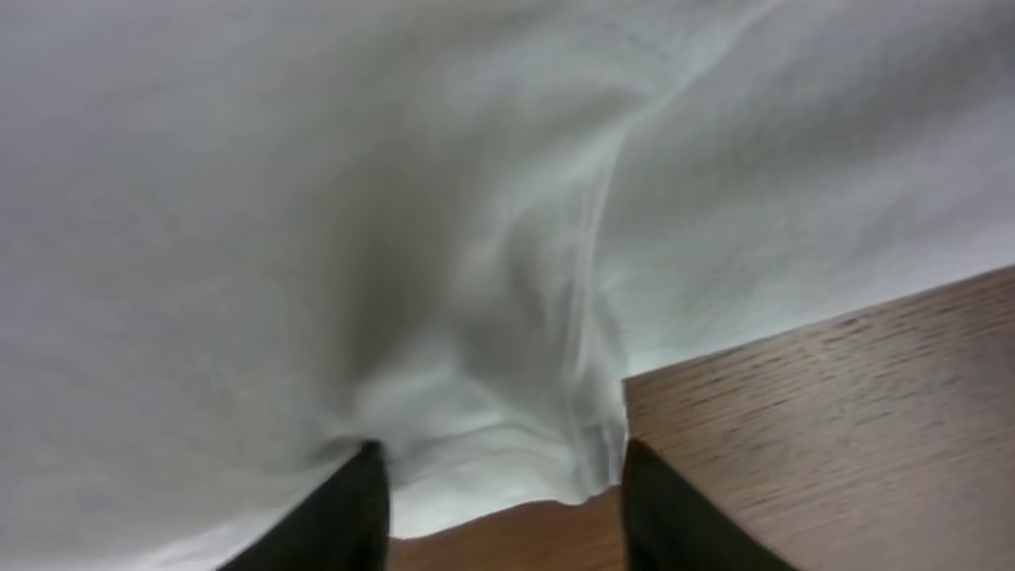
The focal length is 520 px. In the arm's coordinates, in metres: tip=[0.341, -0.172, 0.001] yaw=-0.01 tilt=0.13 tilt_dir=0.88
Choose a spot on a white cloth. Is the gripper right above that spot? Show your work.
White cloth: pixel (371, 206)
Spot straight below the gripper: (503, 444)
Offset right in the image ≈ -0.022 m
Offset up in the image ≈ 0.047 m
Image right, in the arm's axes = (cos(yaw), sin(yaw)) = (cos(-0.01), sin(-0.01)) = (1.000, -0.010)
Image up, in the arm's axes = (-sin(yaw), cos(yaw)) = (0.010, 1.000)
Move = offset right * image right + offset up * image up = -0.022 * (1.000, -0.010) + 0.047 * (0.010, 1.000) = (-0.022, 0.047) m
Target = tip + move = (0.341, -0.172) + (-0.022, 0.047) = (0.319, -0.125) m
Distance to move = sqrt((-0.022)^2 + 0.047^2) = 0.052 m
Lined up (within 0.02 m)? 0.052 >= 0.02, so no
